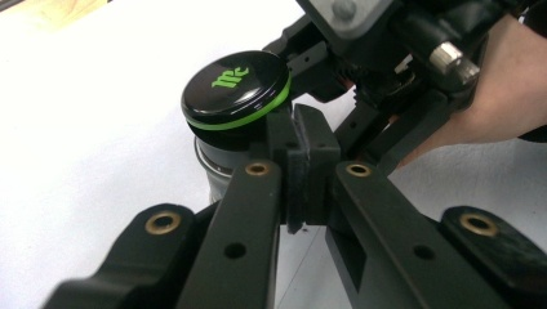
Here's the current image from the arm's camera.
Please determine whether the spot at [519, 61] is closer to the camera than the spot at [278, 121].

No.

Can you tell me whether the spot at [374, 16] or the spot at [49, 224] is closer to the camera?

The spot at [374, 16].

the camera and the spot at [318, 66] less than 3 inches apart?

No.

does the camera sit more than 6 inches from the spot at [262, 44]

Yes.

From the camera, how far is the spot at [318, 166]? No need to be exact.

~3 inches.

